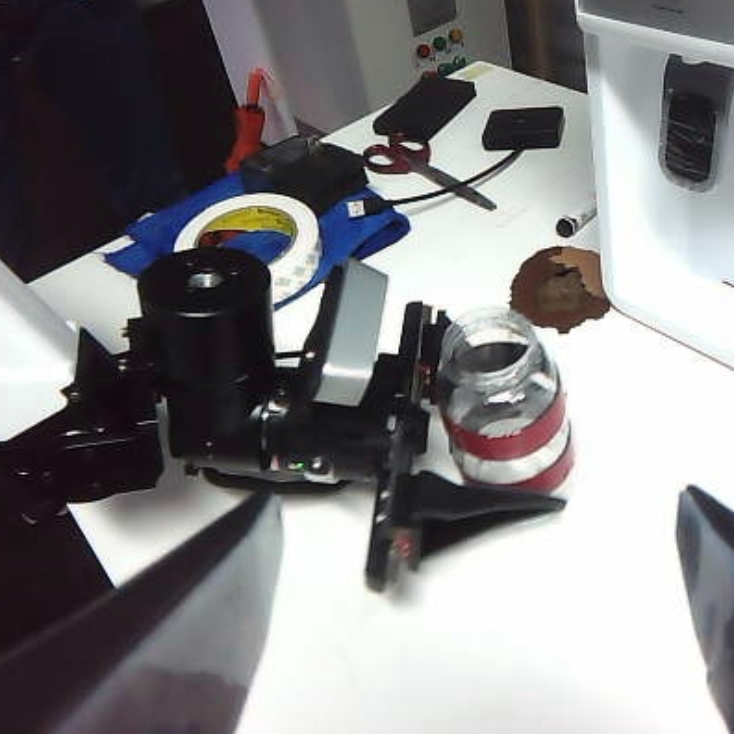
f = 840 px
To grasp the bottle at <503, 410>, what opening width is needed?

2.4 inches.

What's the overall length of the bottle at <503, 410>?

3.8 inches.

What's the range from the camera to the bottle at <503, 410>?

16.4 inches.

